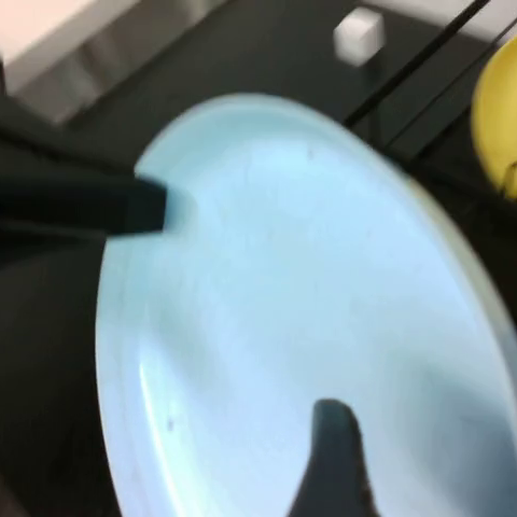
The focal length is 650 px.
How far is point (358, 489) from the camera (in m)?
0.083
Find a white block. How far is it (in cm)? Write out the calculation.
Position in the image: (359, 35)
Endpoints: (343, 19), (376, 53)
Span in pixels = √((376 − 343)² + (53 − 19)²) = 47 px
True span ≈ 4.9 cm
Distance = focal length × true span ÷ span in pixels = 650 × 4.9 ÷ 47 = 67.8 cm
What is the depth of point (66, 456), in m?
0.505
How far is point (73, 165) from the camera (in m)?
0.220
